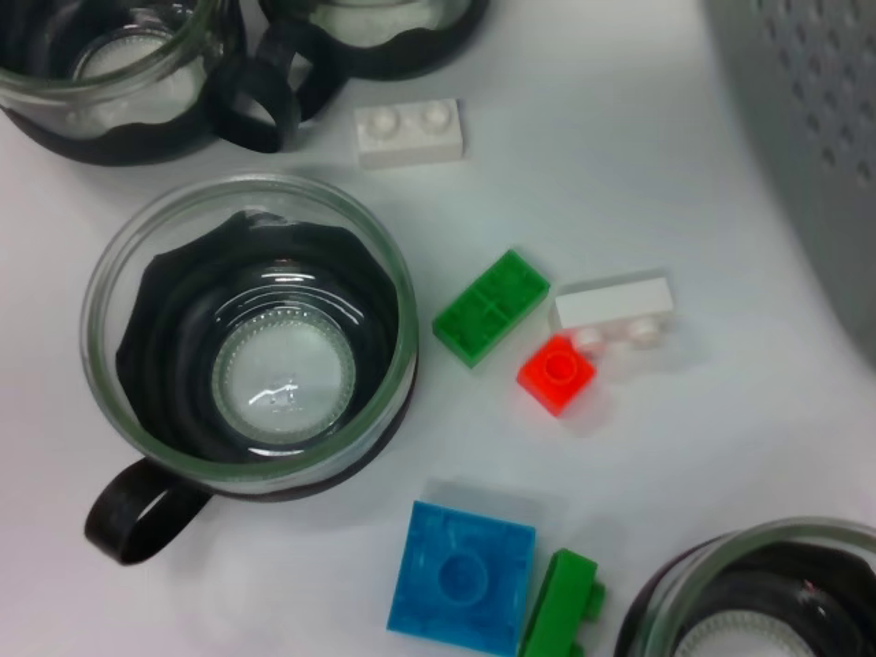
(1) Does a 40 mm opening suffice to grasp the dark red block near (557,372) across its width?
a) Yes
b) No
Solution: a
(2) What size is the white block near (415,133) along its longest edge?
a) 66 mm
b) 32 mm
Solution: b
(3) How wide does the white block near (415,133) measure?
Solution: 18 mm
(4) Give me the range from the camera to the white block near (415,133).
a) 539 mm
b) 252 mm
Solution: b
